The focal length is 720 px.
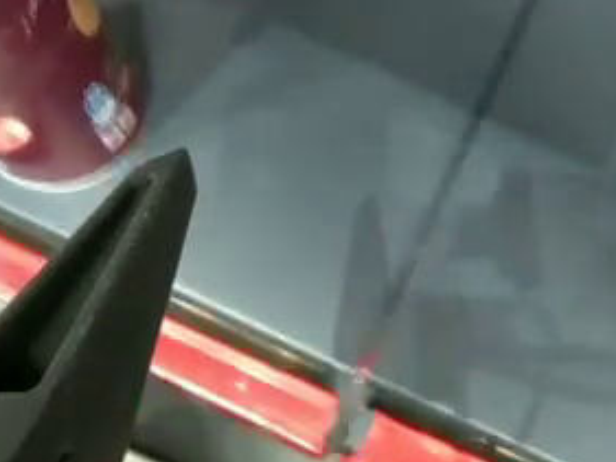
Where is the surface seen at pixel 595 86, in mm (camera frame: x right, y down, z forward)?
(129, -65, 302)

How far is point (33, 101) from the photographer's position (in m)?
0.238

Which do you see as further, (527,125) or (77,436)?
(527,125)

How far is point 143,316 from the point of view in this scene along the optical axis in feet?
0.345

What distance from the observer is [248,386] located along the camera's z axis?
0.287m

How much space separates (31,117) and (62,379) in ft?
0.595

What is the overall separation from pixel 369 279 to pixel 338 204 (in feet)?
0.110

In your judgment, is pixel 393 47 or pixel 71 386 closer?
pixel 71 386

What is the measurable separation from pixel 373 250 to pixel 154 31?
0.136 meters

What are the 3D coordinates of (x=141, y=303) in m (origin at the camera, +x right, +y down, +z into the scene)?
(-0.022, 0.010, 0.104)

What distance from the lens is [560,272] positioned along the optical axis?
0.916ft

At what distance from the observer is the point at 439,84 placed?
30.6 cm

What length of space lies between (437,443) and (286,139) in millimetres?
136

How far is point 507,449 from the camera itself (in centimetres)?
26.5

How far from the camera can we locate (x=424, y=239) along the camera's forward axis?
28.7cm

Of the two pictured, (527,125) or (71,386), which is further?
(527,125)

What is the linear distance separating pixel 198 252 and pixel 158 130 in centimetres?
5.5

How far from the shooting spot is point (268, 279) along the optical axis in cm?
28.6

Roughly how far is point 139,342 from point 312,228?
190 millimetres

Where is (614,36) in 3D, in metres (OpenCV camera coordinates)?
(0.142, -0.090, 0.309)

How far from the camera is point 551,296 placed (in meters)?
0.276
